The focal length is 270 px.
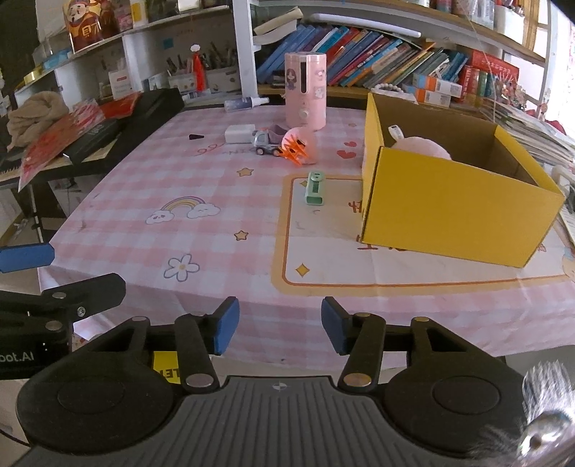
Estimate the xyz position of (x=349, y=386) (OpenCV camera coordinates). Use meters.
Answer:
(0.017, 0.034, 0.054)

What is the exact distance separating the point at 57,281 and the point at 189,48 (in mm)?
921

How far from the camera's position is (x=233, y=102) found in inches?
24.62

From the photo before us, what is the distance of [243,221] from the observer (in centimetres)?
32.5

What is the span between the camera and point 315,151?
0.402m

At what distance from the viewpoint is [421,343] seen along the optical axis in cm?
6.8

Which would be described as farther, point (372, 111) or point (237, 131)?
point (237, 131)

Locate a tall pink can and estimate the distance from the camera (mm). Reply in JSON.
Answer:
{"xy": [305, 90], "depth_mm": 453}

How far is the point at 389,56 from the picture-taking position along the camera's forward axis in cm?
58.3

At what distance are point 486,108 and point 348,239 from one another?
67.0cm

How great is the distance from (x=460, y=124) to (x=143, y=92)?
85.1 centimetres

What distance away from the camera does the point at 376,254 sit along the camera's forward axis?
0.278m

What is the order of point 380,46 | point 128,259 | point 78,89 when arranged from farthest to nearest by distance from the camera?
point 78,89 > point 380,46 > point 128,259

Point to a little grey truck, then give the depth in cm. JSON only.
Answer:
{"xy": [266, 142], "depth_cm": 43.2}

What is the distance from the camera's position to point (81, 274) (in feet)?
0.900

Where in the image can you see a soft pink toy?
(420, 147)

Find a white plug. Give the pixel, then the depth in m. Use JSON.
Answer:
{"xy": [240, 134], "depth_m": 0.476}

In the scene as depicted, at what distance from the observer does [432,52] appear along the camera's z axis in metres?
0.538

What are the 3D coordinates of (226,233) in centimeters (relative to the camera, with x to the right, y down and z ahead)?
(-6.0, -0.7, 31.2)

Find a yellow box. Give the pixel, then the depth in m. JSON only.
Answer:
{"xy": [456, 212], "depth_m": 0.224}

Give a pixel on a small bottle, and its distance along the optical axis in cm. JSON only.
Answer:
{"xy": [246, 103], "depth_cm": 63.4}

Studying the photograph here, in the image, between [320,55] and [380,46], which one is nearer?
[320,55]

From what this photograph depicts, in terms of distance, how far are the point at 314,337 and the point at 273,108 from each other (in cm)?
58.0
